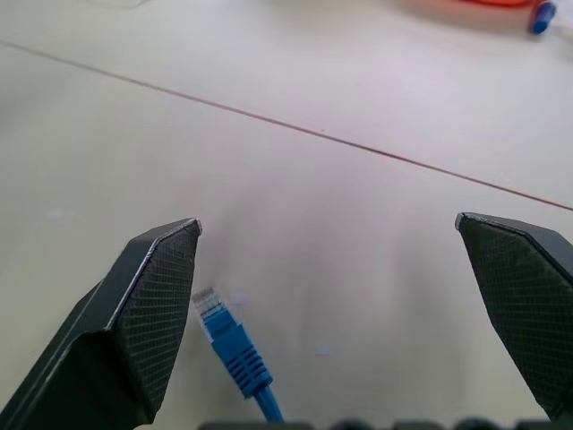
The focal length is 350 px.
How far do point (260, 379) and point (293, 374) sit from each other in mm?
15

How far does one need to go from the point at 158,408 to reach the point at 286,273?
3.00 inches

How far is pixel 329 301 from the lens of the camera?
5.15 inches

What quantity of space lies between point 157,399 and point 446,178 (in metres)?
0.156

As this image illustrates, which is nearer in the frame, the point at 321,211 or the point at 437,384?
the point at 437,384

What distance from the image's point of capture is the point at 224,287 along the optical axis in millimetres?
133

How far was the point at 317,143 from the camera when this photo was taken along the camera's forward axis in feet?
0.607

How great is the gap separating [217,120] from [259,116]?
0.077 ft

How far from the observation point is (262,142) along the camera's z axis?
185 millimetres

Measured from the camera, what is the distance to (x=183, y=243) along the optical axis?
0.090 m

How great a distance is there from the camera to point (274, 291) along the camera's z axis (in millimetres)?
134

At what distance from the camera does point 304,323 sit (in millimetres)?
126

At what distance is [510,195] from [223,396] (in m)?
0.154

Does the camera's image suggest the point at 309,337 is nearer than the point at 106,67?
Yes

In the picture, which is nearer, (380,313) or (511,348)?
(511,348)

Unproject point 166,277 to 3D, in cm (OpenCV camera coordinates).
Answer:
(-2.5, 1.4, 7.7)

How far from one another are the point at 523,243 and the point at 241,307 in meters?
0.091

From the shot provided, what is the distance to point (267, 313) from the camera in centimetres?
12.9

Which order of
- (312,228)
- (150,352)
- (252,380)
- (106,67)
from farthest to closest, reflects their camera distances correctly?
(106,67) > (312,228) > (252,380) > (150,352)

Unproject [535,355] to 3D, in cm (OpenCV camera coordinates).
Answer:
(5.0, 2.8, 6.9)

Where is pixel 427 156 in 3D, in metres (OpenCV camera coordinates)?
(0.074, -0.030, 0.179)

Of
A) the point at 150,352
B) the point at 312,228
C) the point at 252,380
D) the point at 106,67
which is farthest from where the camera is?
the point at 106,67

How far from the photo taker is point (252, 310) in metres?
0.129
